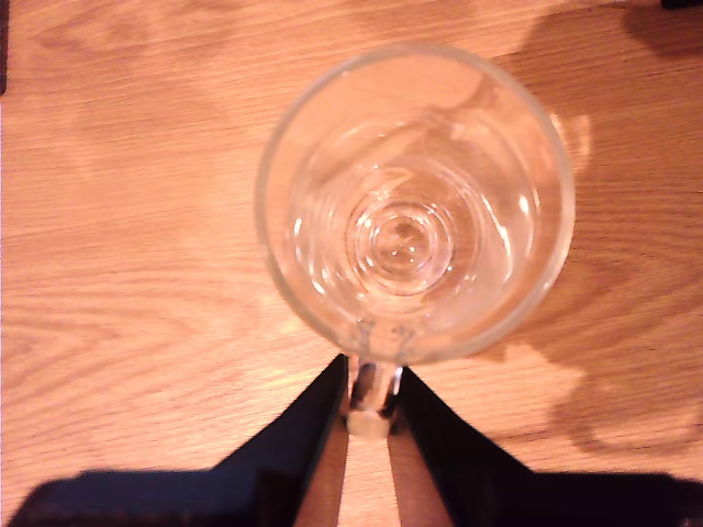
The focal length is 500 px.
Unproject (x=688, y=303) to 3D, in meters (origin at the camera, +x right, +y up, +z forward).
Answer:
(0.128, -0.016, 0.195)

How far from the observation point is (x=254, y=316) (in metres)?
0.224

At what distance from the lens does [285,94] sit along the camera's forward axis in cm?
22.8

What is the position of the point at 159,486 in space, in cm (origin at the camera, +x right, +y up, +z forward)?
(-2.2, -2.5, 5.5)

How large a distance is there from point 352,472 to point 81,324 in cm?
14.4

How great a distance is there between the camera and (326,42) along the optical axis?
0.226 metres

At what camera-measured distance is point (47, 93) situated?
24.8cm

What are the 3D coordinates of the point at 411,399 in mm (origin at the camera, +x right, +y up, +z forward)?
(11, -28, 103)

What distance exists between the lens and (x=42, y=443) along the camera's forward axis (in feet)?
0.780

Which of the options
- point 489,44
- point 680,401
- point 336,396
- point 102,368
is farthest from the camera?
point 102,368

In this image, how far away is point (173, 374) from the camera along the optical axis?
229mm

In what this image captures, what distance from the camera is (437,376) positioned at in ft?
0.686

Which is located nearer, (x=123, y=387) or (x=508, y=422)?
(x=508, y=422)

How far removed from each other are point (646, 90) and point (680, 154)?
0.095 feet

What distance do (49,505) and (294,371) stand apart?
0.168 m

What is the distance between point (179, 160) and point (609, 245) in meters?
0.191

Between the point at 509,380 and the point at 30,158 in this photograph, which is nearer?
the point at 509,380

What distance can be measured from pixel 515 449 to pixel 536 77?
0.154 meters

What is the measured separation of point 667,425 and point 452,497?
0.547 feet

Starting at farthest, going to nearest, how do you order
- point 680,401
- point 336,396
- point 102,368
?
point 102,368
point 680,401
point 336,396

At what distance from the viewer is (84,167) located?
0.243 metres

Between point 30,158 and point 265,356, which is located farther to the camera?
point 30,158

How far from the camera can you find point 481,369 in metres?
0.206
